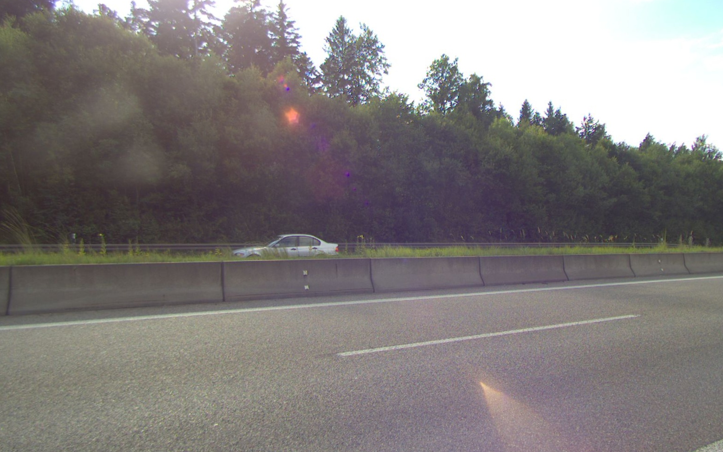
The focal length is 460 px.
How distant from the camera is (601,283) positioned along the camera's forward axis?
12.7m

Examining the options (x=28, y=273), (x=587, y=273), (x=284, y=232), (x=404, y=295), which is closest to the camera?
(x=28, y=273)

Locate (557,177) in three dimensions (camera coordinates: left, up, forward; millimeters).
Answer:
(-19819, 4701, 45199)

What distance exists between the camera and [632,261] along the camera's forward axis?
1615 centimetres

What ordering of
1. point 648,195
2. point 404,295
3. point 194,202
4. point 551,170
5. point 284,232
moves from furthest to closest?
point 648,195 → point 551,170 → point 194,202 → point 284,232 → point 404,295

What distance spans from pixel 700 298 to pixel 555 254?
4.83m

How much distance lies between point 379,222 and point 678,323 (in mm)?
29127

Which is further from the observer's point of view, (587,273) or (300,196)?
(300,196)

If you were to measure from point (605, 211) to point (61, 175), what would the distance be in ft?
171

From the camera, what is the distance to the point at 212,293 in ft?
31.4

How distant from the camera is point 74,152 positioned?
88.8 ft

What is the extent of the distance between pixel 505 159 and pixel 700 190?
34.8 meters

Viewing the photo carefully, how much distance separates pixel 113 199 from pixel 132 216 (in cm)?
154

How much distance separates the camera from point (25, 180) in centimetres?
2741

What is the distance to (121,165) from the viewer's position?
28.5 m

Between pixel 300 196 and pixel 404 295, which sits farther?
pixel 300 196

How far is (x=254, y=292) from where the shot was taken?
9.91 meters

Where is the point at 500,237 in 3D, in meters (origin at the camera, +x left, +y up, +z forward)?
(-12.79, -0.99, 41.42)

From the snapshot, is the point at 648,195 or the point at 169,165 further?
the point at 648,195

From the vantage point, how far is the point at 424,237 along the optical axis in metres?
38.2

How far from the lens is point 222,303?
8.95 m

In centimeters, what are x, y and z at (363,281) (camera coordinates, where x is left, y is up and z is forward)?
(-7, -131, 1117)

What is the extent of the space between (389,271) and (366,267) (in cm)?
67
